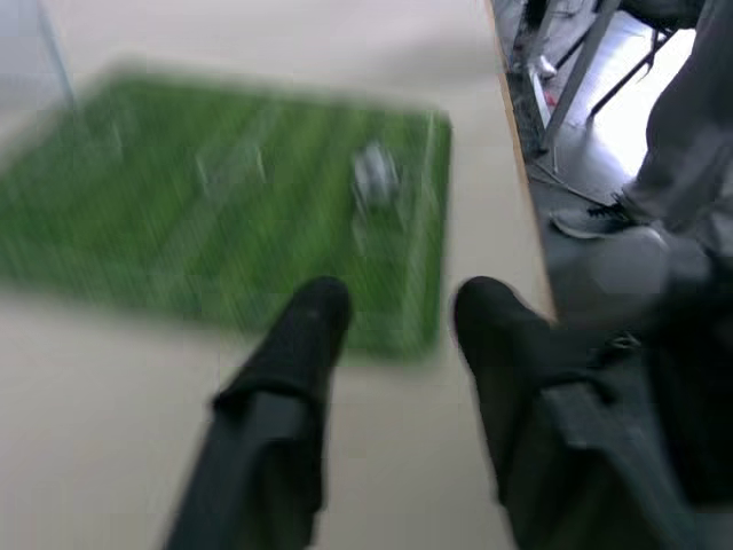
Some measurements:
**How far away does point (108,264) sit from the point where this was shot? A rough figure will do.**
20 cm

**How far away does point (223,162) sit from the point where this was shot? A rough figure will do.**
26 cm

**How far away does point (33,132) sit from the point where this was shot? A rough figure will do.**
27 cm

